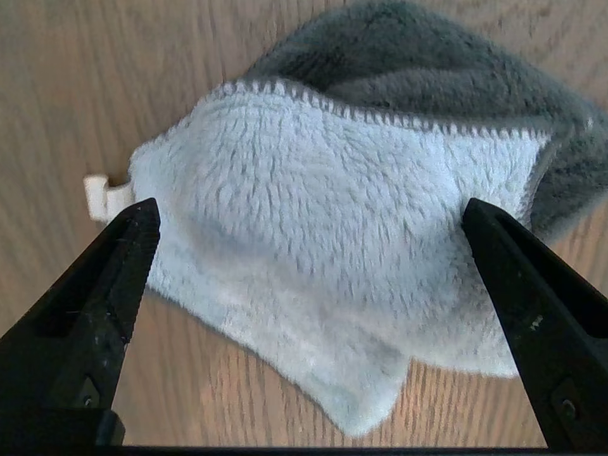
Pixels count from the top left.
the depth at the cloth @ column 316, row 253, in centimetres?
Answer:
11 cm.
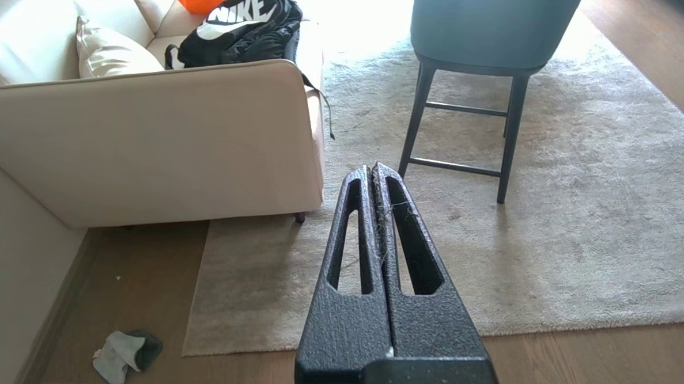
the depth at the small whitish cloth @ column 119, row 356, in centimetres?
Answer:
103 cm.
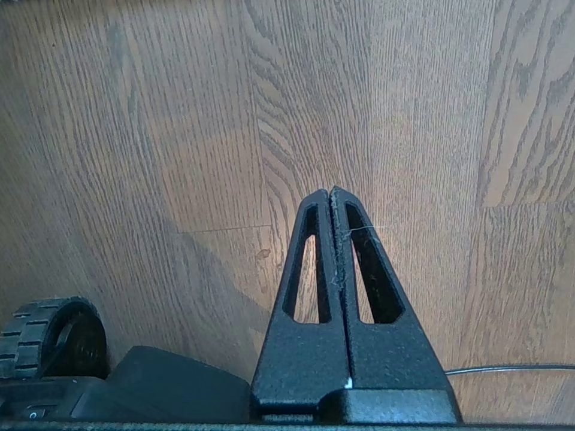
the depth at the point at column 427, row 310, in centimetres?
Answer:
51 cm.
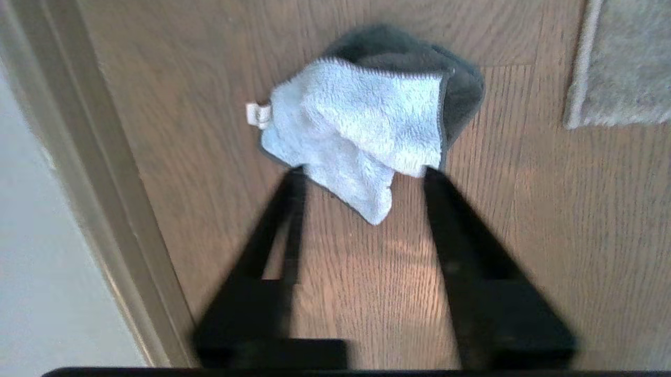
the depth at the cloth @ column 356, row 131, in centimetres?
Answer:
24 cm.
